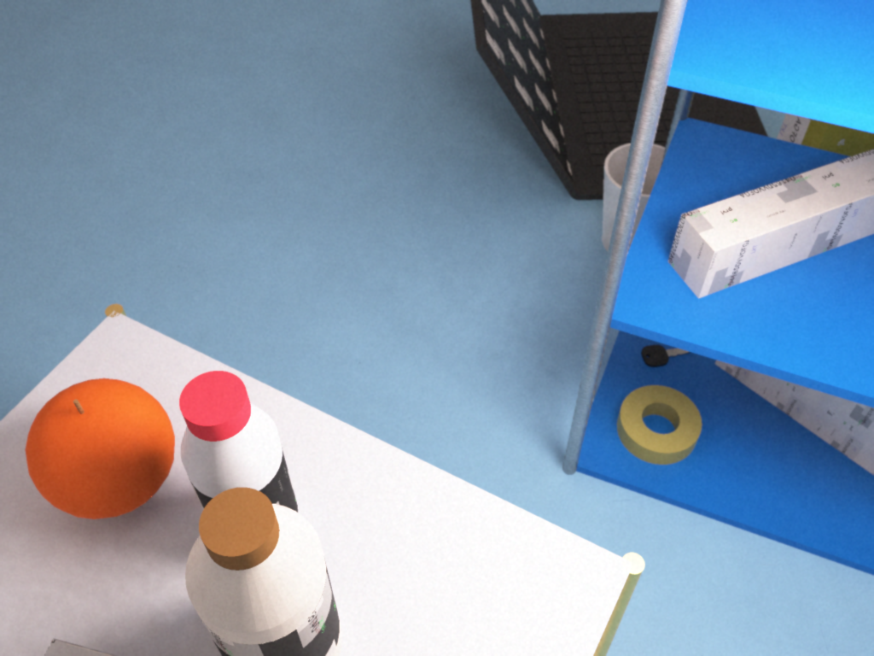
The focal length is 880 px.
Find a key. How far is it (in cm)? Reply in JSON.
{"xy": [659, 354], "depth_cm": 81.0}
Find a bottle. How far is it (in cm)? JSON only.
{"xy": [261, 579], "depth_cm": 35.5}
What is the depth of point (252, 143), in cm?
102.3
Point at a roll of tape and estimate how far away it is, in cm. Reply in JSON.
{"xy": [652, 441], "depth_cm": 73.4}
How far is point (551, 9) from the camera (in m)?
1.20
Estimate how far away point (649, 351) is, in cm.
81.3
